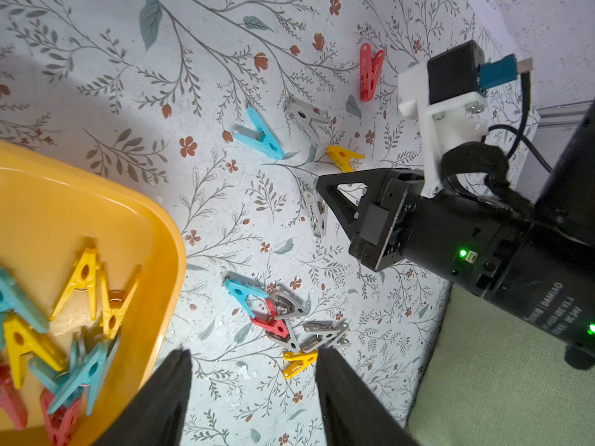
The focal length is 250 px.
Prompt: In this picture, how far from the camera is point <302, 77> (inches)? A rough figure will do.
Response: 11 inches from the camera.

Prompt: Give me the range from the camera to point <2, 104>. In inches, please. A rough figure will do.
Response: It's about 5 inches away.

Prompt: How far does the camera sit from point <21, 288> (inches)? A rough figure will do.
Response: 6 inches or so.

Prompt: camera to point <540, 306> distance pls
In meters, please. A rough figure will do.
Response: I'd say 0.15 meters.

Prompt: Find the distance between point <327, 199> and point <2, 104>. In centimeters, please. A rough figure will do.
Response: ~25 centimeters

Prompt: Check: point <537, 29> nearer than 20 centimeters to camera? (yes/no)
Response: No

